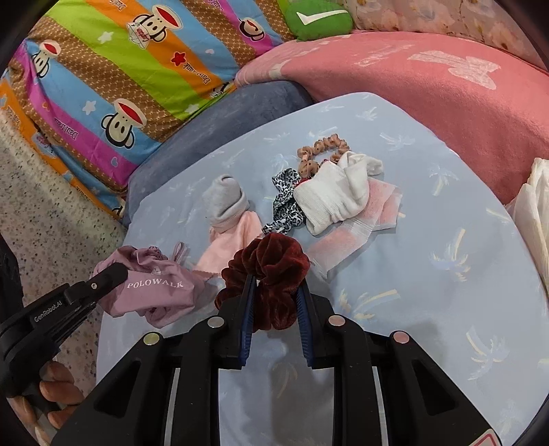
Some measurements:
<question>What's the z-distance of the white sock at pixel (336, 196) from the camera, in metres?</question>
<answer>0.184 m</answer>
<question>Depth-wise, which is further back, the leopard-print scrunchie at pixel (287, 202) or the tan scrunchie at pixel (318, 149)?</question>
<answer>the tan scrunchie</answer>
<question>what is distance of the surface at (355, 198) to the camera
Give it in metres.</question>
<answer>0.169 m</answer>
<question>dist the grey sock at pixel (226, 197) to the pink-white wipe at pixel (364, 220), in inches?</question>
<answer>5.7 in</answer>
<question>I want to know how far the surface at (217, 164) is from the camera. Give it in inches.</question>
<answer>15.4 in</answer>
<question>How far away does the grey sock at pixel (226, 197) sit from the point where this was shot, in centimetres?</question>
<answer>22.9 cm</answer>
